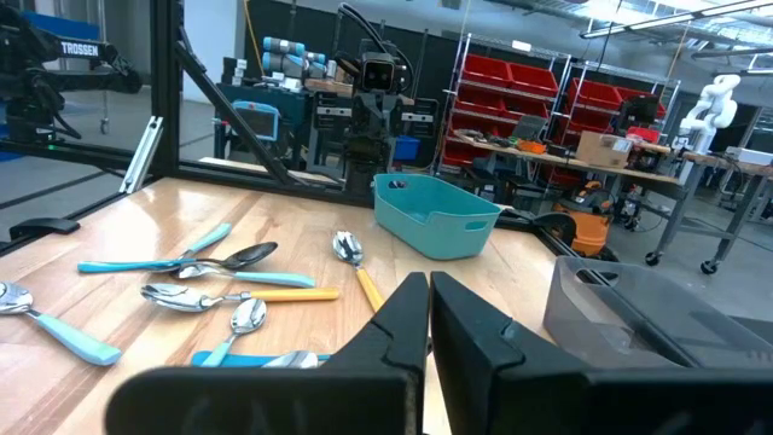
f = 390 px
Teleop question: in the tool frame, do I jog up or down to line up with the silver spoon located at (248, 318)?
down
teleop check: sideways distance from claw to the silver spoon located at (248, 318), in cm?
left by 14 centimeters
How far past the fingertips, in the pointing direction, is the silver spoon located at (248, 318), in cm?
21 centimeters
